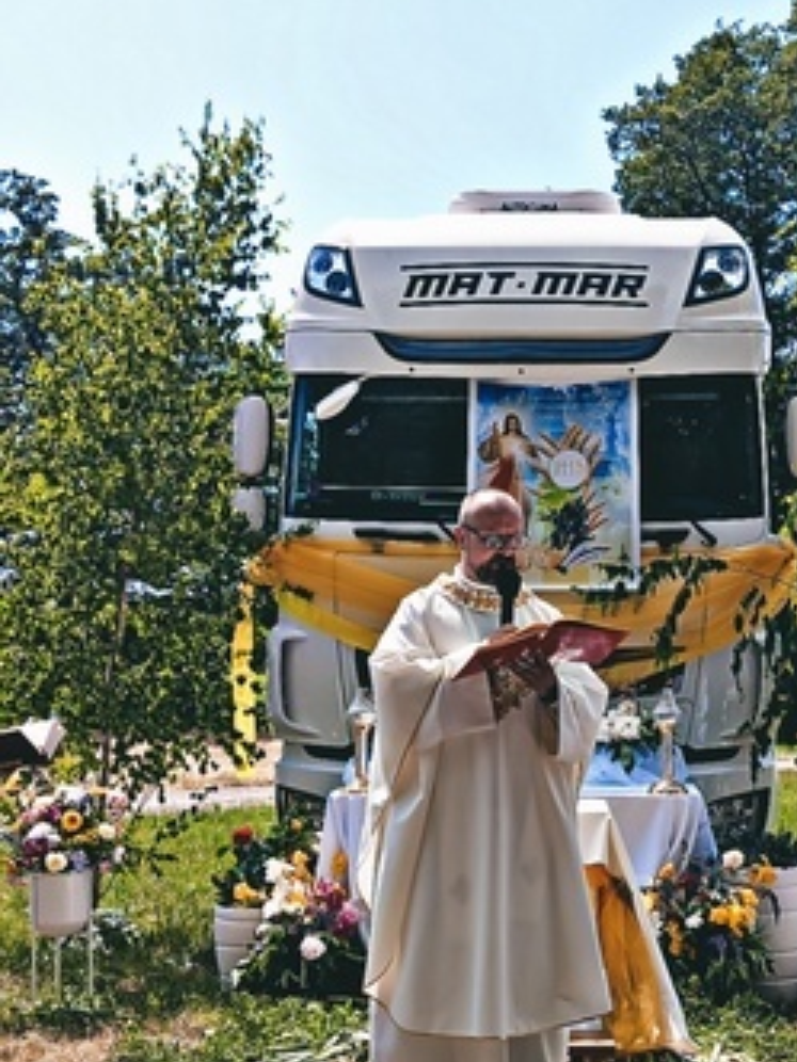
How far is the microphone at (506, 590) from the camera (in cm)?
655.5
